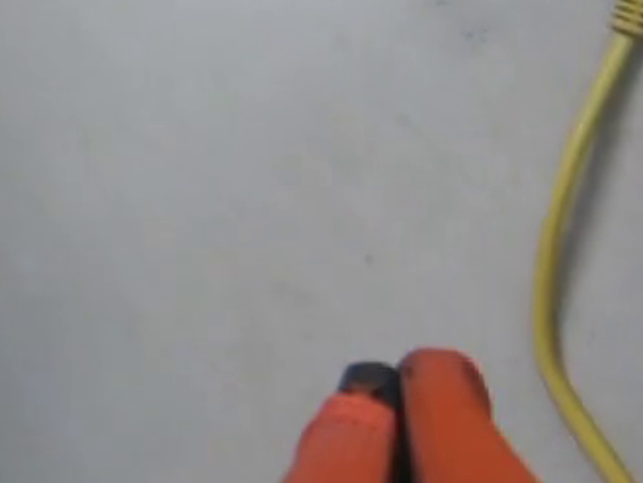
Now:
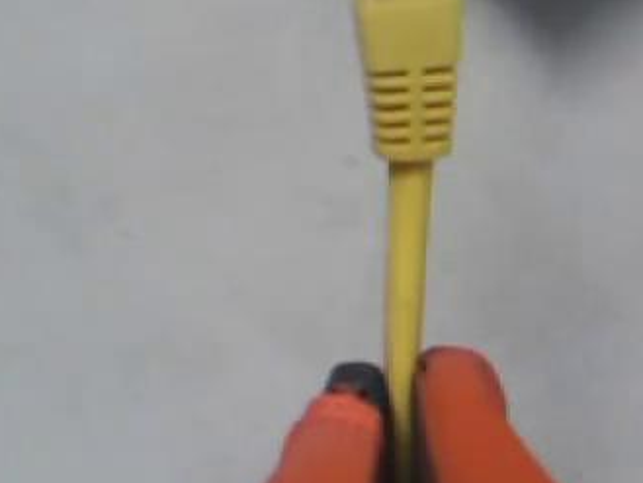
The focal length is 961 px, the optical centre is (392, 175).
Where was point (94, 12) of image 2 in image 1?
[491, 160]
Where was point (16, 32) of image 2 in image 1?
[438, 192]
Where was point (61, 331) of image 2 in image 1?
[533, 415]
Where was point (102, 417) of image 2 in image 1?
[586, 479]
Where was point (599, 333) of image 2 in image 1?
out of view
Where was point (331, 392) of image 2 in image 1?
on the gripper
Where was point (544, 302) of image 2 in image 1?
out of view
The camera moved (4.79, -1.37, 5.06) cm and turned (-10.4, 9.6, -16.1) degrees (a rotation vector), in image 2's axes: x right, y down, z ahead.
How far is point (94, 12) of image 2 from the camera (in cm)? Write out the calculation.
In image 1: (491, 160)
Lens distortion: small
Corrected for the turn = (491, 160) rotated by (10.4, -9.6, 16.1) degrees = (357, -9)
Parallax in x = 357 - 94 = 263 px
Pixels from centre = 357 - 392 = -35 px
Depth = (focal length × move right - pixels from centre × move ahead) / parallax = (961 × 4.79 - (-35) × 5.06) / 263 = (4603.19 - (-177.1)) / 263 = 4780.29 / 263 = 18.2 cm
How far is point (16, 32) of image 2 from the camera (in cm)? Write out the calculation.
In image 1: (438, 192)
Lens distortion: small
Corrected for the turn = (438, 192) rotated by (10.4, -9.6, 16.1) degrees = (296, 7)
Parallax in x = 296 - 16 = 280 px
Pixels from centre = 296 - 392 = -96 px
Depth = (focal length × move right - pixels from centre × move ahead) / parallax = (961 × 4.79 - (-96) × 5.06) / 280 = (4603.19 - (-485.76)) / 280 = 5088.95 / 280 = 18.2 cm
